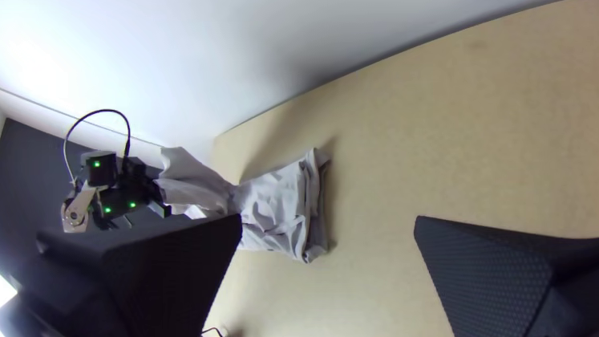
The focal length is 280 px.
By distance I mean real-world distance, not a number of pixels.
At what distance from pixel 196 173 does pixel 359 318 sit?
0.449 metres

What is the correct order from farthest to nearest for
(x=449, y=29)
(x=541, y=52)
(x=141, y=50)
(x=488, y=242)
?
(x=141, y=50), (x=449, y=29), (x=541, y=52), (x=488, y=242)

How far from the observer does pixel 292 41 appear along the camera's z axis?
0.475 m

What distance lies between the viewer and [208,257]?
0.082 m

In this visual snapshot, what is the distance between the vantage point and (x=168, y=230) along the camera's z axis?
67 millimetres

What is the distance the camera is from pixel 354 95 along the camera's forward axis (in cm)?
49.5

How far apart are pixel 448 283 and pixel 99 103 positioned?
38.97 inches

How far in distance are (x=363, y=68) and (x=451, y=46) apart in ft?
0.597

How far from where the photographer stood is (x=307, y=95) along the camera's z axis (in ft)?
1.998

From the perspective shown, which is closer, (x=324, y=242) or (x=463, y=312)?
(x=463, y=312)

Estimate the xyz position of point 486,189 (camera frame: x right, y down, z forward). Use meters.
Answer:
(0.227, 0.030, 0.281)

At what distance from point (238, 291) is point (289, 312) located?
21.3 cm

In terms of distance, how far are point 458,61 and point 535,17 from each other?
151 millimetres

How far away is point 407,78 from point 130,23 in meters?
0.520

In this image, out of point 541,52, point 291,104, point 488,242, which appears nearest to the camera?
point 488,242

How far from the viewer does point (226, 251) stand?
3.66 inches

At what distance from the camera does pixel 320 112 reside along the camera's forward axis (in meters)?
0.561

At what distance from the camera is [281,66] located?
0.553 meters

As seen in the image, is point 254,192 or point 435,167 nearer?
point 435,167

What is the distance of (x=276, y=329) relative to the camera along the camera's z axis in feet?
1.698

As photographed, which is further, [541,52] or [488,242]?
[541,52]

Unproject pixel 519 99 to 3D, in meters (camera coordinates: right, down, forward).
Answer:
(0.278, -0.086, 0.261)

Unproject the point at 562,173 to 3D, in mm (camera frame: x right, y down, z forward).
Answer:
(294, 12, 205)
